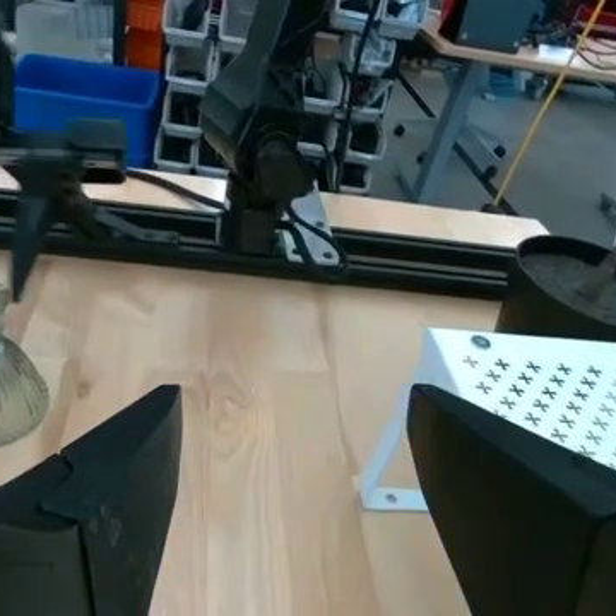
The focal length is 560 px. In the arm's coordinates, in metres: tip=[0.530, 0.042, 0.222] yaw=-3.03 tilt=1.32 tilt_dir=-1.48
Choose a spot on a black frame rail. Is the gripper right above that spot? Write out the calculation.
Black frame rail: at (202, 240)
Spot straight below the gripper: below the picture
Error right in the picture: about -0.026 m
Error up in the picture: about 0.386 m
Picture right, in the arm's axes = (cos(yaw), sin(yaw)) = (cos(-3.03), sin(-3.03)) = (-0.994, -0.111)
Picture up, in the arm's axes = (-sin(yaw), cos(yaw)) = (0.111, -0.994)
Move = error right * picture right + error up * picture up = -0.026 * (-0.994, -0.111) + 0.386 * (0.111, -0.994) = (0.069, -0.381) m
Goal = tip + move = (0.530, 0.042) + (0.069, -0.381) = (0.599, -0.339) m
Length of the move = sqrt(0.069^2 + (-0.381)^2) = 0.387 m
Lined up (within 0.02 m)? 0.387 >= 0.02, so no
